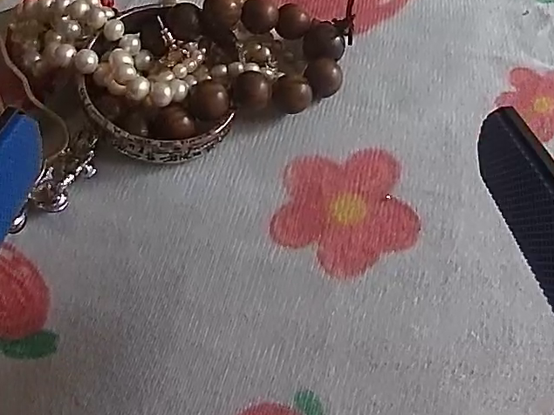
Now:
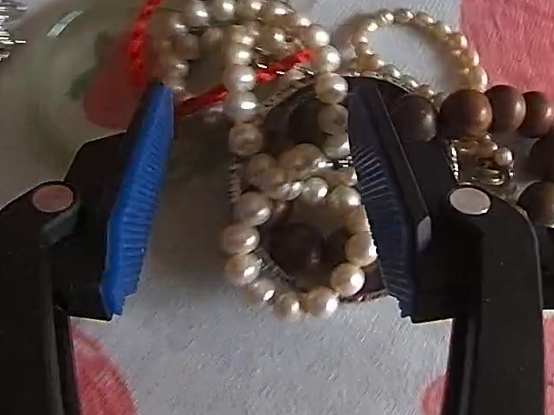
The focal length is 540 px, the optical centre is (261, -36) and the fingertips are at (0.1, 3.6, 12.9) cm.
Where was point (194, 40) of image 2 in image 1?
[43, 22]
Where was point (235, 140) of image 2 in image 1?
[80, 87]
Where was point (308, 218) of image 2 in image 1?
[134, 105]
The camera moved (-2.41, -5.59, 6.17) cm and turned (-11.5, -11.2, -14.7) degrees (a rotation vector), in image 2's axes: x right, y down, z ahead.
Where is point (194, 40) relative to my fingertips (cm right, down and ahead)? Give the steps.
Match in image 1: (43, 22)
Lens distortion: large, but it has little effect on this depth
With the camera's turn undone = (43, 22) rotated by (11.5, 11.2, 14.7) degrees = (163, -128)
Disparity in y = -128 − 40 = -168 px
Pixels from centre = -128 − (-36) = -92 px
Depth = (focal length × move down − pixels from centre × move ahead) ÷ disparity = (540 × (-5.59) − (-92) × 6.17) ÷ (-168) = (-3018.6 − (-567.64)) ÷ (-168) = -2450.96 ÷ (-168) = 14.6 cm
Right of the camera = (x − centre x) × depth ÷ focal length = (194 − 261) × 14.6 ÷ 540 = -1.8 cm
Down from the camera = (y − centre y) × depth ÷ focal length = (40 − (-36)) × 14.6 ÷ 540 = 2.1 cm
From the fingertips = (right, down, depth) − fingertips = (-1.8, 2.1, 14.6) − (0.1, 3.6, 12.9) = (-1.9, -1.5, 1.7) cm
Is that point where the fingertips would close? no
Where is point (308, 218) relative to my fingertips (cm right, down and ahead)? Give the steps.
Match in image 1: (134, 105)
Lens distortion: large, but it has little effect on this depth
With the camera's turn undone = (134, 105) rotated by (11.5, 11.2, 14.7) degrees = (227, -29)
Disparity in y = -29 − 218 = -247 px
Pixels from centre = -29 − (-36) = 7 px
Depth = (focal length × move down − pixels from centre × move ahead) ÷ disparity = (540 × (-5.59) − 7 × 6.17) ÷ (-247) = (-3018.6 − 43.19) ÷ (-247) = -3061.79 ÷ (-247) = 12.4 cm
Right of the camera ≈ 1.2 cm
Down from the camera ≈ 6.4 cm
From the fingertips = (right, down, depth) − fingertips = (1.2, 6.4, 12.4) − (0.1, 3.6, 12.9) = (1.1, 2.8, -0.5) cm
Is that point where the fingertips would close? no
